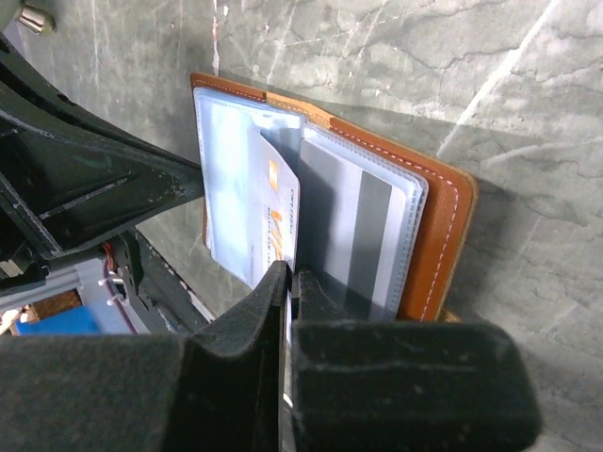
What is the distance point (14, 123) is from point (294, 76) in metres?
0.118

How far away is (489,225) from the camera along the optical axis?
0.104 metres

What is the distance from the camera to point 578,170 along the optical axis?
8.5cm

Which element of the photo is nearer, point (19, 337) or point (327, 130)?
point (19, 337)

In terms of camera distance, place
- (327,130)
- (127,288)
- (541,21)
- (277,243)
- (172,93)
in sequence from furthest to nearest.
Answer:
(127,288) > (172,93) > (277,243) > (327,130) > (541,21)

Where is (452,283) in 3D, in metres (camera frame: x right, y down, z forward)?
(0.046, 0.019, 0.118)

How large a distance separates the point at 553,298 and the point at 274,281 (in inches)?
3.10

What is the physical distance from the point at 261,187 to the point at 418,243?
0.075 metres

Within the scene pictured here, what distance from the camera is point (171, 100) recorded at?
22.6 centimetres

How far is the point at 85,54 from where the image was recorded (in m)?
0.322

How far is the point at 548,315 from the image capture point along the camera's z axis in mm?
99

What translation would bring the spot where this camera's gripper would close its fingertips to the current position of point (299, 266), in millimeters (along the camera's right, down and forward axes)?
(-1, 0, -2)

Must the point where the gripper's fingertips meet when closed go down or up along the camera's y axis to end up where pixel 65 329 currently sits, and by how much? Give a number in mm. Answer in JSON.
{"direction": "down", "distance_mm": 177}

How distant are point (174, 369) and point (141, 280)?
38.1 centimetres

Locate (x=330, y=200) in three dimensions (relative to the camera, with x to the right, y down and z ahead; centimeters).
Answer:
(0.7, -0.8, 12.5)

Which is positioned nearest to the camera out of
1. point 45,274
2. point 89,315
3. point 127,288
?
point 45,274

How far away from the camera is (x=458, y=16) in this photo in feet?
0.312

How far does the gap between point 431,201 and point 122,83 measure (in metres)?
0.267

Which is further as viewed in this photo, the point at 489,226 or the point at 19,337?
the point at 489,226

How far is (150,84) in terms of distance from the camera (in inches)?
9.53

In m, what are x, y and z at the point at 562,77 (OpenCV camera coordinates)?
(0.057, -0.033, 0.083)

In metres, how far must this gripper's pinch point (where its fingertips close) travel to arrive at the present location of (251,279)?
0.049

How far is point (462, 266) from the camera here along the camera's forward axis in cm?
11.4

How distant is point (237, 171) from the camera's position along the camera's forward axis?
16.9 centimetres

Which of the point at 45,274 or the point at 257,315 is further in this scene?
the point at 45,274

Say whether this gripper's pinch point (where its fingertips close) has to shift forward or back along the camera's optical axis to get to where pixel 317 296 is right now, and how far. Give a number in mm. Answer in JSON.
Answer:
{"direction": "back", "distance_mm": 47}

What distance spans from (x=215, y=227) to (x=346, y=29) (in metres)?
0.120
